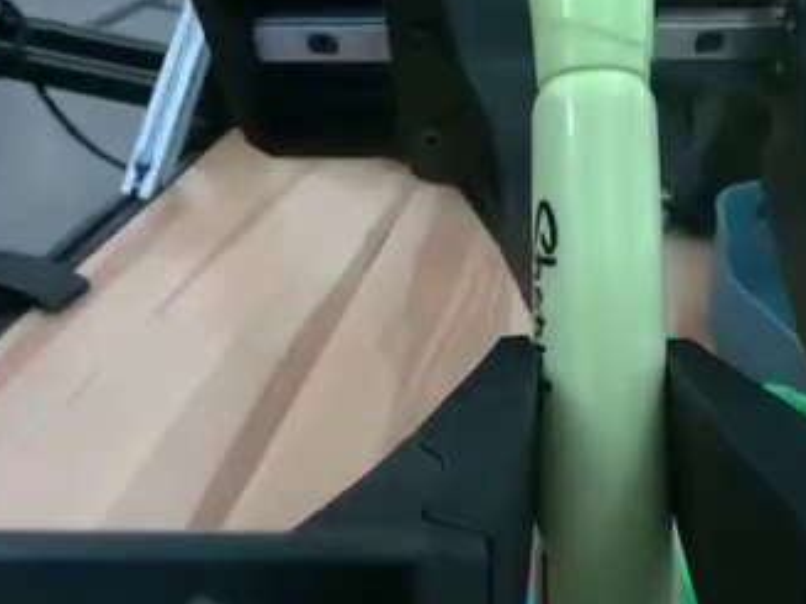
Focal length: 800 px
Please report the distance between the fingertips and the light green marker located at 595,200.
1.0 inches.
